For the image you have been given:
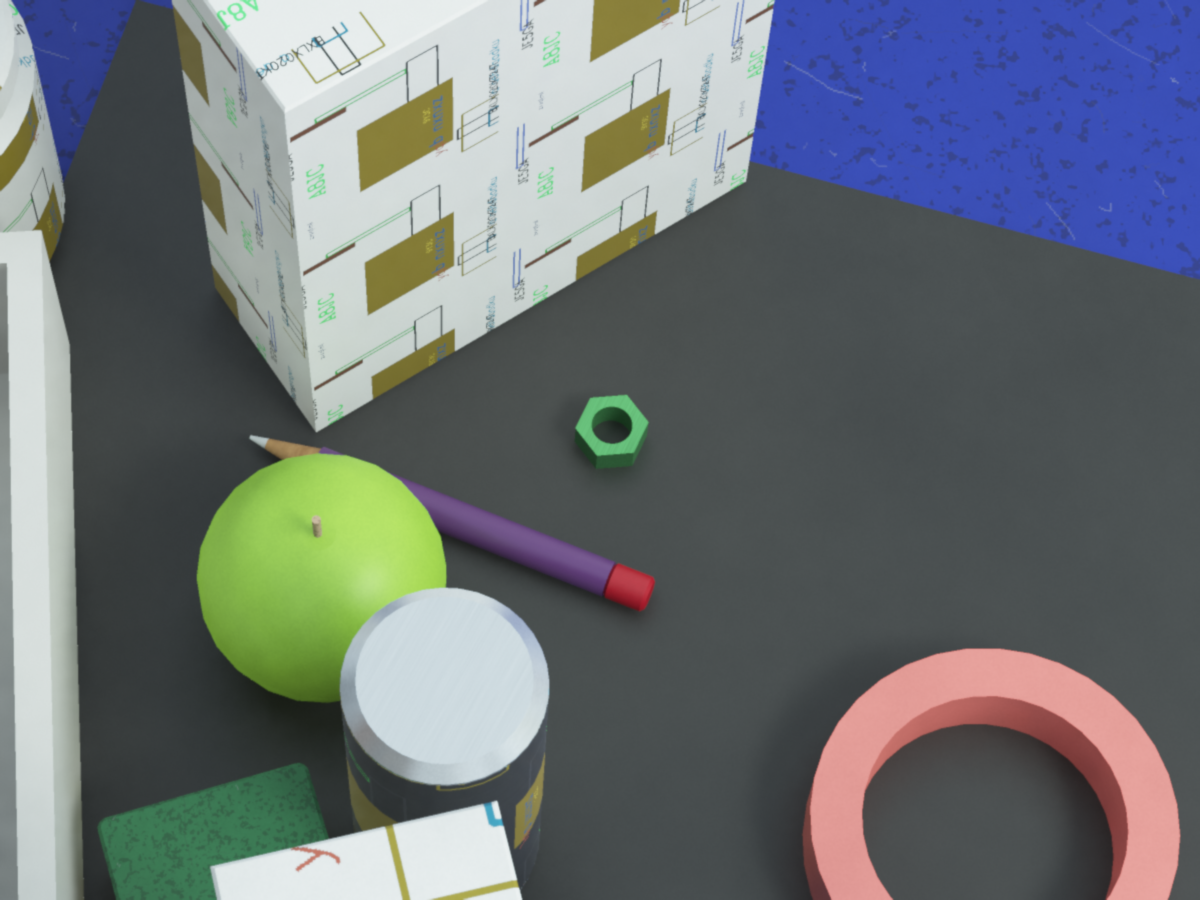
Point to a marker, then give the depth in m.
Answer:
(512, 540), 0.995 m

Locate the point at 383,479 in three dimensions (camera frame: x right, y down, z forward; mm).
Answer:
(-62, 8, 953)

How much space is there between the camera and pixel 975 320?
104.2cm

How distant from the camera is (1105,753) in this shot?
3.149 feet

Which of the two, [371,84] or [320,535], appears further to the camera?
[320,535]

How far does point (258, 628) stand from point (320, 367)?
0.289 feet

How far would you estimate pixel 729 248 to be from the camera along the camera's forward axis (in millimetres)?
1050

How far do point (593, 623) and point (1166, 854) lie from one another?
0.181m

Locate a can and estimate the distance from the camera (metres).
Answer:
(447, 715), 0.841 metres

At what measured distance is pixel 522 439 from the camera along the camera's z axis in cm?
102.0

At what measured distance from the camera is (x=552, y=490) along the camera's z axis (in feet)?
3.325

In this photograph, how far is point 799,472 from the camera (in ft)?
3.343

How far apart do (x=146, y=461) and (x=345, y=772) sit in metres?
0.117

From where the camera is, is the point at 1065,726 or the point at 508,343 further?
the point at 508,343

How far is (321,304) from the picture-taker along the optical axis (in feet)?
3.103

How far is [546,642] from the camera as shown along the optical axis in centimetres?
99.3

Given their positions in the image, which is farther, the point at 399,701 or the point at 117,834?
the point at 117,834

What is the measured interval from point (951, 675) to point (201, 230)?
274mm

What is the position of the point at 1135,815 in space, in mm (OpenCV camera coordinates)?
(152, 104, 953)
